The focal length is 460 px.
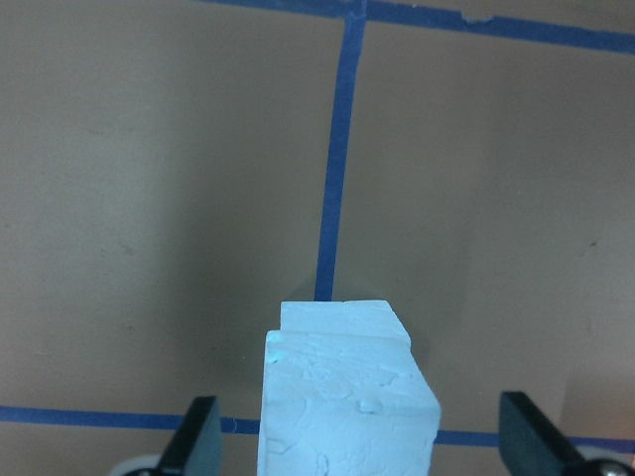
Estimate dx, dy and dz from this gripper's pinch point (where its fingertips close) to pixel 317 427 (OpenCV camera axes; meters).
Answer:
(-0.014, 0.019, 0.025)

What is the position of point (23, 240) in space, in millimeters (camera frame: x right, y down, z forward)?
(-169, 2, 259)

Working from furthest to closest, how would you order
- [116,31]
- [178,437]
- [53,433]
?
[53,433] → [116,31] → [178,437]

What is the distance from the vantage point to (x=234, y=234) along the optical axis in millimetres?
262

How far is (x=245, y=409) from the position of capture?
0.285 meters

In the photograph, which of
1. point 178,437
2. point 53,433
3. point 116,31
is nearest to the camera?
point 178,437

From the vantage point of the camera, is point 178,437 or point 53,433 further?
point 53,433

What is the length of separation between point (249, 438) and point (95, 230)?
157mm

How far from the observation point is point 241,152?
252 mm

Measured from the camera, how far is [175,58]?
0.799 ft

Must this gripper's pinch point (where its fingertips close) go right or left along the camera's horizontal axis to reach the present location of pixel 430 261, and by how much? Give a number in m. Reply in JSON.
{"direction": "right", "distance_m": 0.052}

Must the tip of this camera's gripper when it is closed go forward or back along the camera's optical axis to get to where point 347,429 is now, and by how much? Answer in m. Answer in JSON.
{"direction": "forward", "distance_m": 0.026}

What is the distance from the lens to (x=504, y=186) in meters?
0.264

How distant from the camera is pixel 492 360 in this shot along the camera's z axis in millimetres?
288

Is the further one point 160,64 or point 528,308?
point 528,308

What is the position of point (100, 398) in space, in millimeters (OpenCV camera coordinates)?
(-135, 99, 280)

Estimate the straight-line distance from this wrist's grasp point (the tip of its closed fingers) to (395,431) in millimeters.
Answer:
39

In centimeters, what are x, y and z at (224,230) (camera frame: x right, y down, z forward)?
(-5.5, -0.4, 26.1)

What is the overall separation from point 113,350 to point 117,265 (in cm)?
5.3

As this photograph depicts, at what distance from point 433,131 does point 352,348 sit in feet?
0.416

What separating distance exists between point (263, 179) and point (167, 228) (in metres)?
0.061

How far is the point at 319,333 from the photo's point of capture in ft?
0.759

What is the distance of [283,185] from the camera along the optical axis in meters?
0.257

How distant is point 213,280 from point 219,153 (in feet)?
0.239

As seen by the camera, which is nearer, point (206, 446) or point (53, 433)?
point (206, 446)

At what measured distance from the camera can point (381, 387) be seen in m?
0.193

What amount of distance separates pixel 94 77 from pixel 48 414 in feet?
0.664
